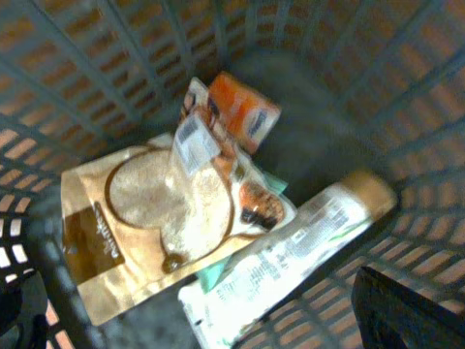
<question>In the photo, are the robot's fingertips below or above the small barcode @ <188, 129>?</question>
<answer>below</answer>
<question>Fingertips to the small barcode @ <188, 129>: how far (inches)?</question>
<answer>8.6 in</answer>
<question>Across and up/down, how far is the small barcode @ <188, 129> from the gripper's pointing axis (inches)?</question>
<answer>0.5 in left, 0.8 in down</answer>
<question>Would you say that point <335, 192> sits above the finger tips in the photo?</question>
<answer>yes</answer>
